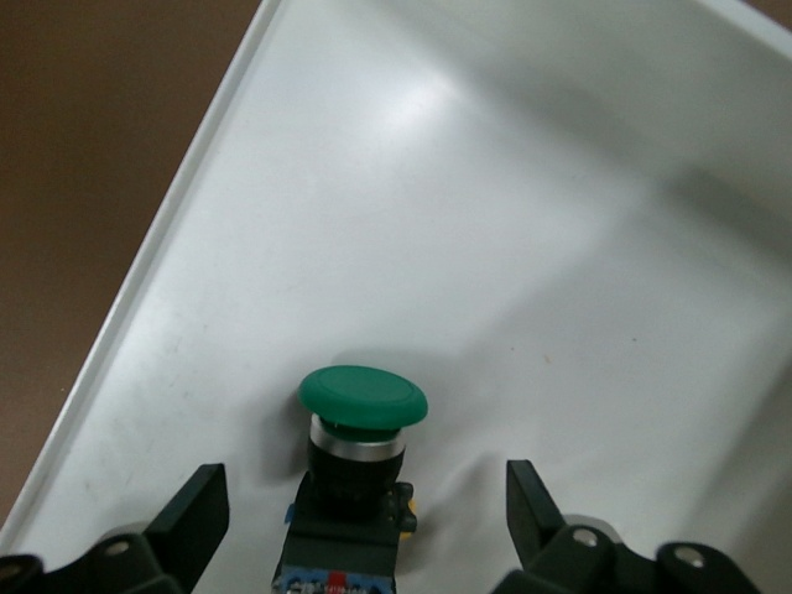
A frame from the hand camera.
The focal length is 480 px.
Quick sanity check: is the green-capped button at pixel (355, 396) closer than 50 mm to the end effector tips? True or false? True.
